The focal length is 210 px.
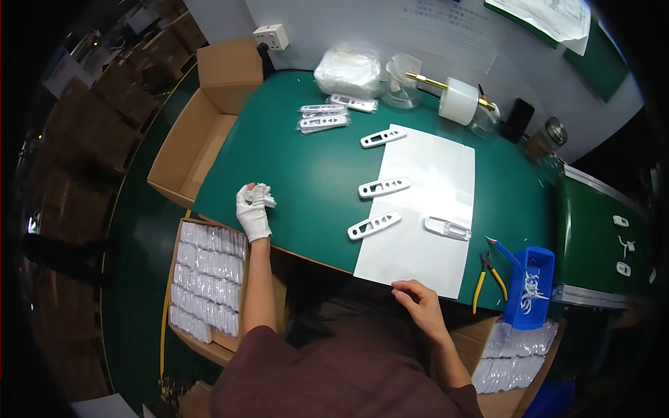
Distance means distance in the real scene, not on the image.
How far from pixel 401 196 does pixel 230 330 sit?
0.580m

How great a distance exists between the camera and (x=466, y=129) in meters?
0.498

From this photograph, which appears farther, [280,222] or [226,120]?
[226,120]

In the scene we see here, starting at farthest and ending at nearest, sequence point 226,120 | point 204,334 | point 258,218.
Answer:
point 226,120 → point 204,334 → point 258,218

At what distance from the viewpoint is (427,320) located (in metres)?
0.332

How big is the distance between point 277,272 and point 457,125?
0.685 meters

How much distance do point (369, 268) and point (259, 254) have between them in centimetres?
23.1

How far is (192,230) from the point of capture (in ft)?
1.923

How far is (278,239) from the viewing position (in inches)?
19.35

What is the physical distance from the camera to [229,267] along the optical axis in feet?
1.775

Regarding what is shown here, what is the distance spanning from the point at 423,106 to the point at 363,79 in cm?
18.8

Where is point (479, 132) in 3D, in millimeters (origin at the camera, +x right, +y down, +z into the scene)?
(412, -246, 493)

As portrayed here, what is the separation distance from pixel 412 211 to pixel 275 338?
1.278 ft

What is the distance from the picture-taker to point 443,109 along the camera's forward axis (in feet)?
1.440

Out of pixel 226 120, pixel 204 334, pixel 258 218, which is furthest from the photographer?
pixel 226 120

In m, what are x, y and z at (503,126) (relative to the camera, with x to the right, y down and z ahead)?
(0.518, -0.283, 0.480)

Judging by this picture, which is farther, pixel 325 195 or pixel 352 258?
pixel 325 195

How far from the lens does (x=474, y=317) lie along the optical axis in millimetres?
463

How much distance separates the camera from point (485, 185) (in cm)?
45.8

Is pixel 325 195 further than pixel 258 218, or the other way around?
pixel 325 195

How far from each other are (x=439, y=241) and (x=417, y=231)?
5.7cm

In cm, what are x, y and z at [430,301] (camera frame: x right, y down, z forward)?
(16.8, 15.4, 34.5)

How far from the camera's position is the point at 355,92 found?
546mm
